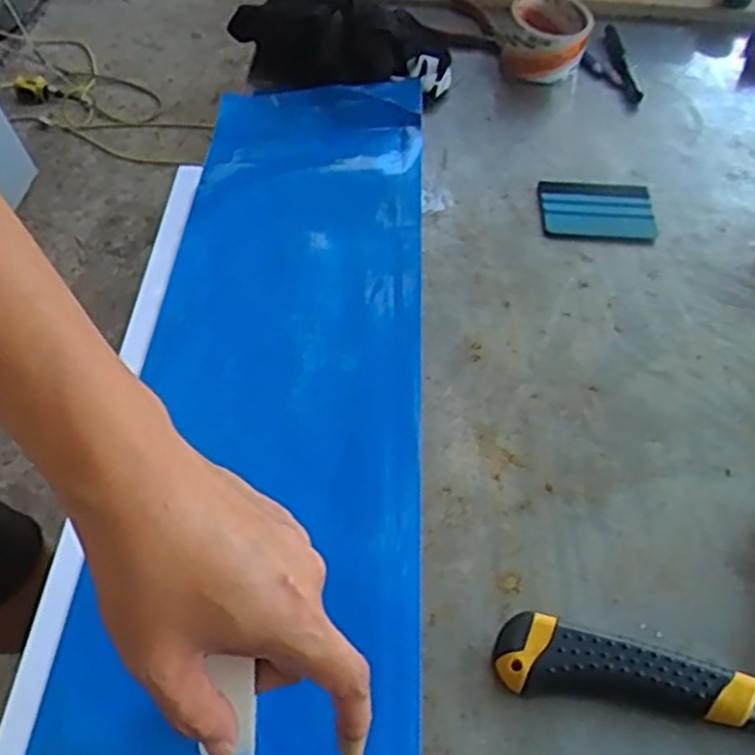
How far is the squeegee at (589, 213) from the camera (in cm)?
65.1
